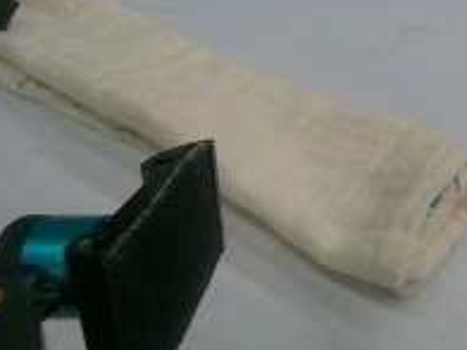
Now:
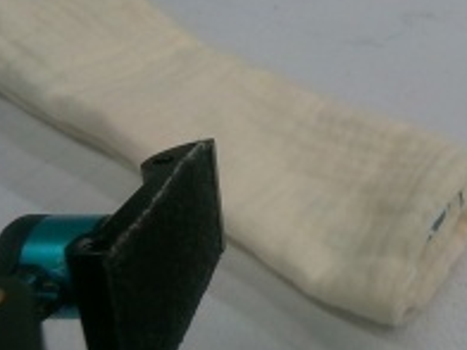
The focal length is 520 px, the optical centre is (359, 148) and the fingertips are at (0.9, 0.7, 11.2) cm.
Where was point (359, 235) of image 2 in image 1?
[366, 214]
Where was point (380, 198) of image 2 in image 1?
[384, 183]
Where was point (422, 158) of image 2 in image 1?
[423, 149]
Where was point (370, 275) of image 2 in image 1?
[376, 245]
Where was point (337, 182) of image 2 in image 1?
[346, 169]
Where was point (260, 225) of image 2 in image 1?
[279, 202]
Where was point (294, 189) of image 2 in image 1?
[308, 174]
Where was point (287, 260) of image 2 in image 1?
[301, 233]
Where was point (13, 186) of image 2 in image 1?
[61, 174]
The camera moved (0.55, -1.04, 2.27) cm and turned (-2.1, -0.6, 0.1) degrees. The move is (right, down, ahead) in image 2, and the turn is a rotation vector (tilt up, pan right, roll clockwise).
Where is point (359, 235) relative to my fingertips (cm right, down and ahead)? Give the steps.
Same point in image 1: (366, 214)
Lens distortion: small
With the camera's turn undone = (366, 214) rotated by (2.1, 0.6, -0.1) degrees = (372, 195)
Shift in y = 195 - 235 = -40 px
Pixels from centre = 195 - 148 = 47 px
Depth = (focal length * move down - pixels from centre * move ahead) / shift = (520 * (-1.04) - 47 * 2.27) / (-40) = (-540.8 - 106.69) / (-40) = -647.49 / (-40) = 16.2 cm
Right of the camera = (x - centre x) * depth / focal length = (359 - 359) * 16.2 / 520 = 0.0 cm
Down from the camera = (y - centre y) * depth / focal length = (235 - 148) * 16.2 / 520 = 2.7 cm
From the fingertips = (right, down, depth) - fingertips = (0.0, 2.7, 16.2) - (0.9, 0.7, 11.2) = (-0.9, 2.0, 5.0) cm
Would the fingertips close on that exact spot? no
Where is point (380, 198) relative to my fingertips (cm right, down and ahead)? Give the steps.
Same point in image 1: (384, 183)
Lens distortion: small
With the camera's turn undone = (384, 183) rotated by (2.1, 0.6, -0.1) degrees = (389, 164)
Shift in y = 164 - 198 = -34 px
Pixels from centre = 164 - 148 = 16 px
Depth = (focal length * move down - pixels from centre * move ahead) / shift = (520 * (-1.04) - 16 * 2.27) / (-34) = (-540.8 - 36.32) / (-34) = -577.12 / (-34) = 17.0 cm
Right of the camera = (x - centre x) * depth / focal length = (380 - 359) * 17.0 / 520 = 0.7 cm
Down from the camera = (y - centre y) * depth / focal length = (198 - 148) * 17.0 / 520 = 1.6 cm
From the fingertips = (right, down, depth) - fingertips = (0.7, 1.6, 17.0) - (0.9, 0.7, 11.2) = (-0.2, 0.9, 5.8) cm
Would the fingertips close on that exact spot? no
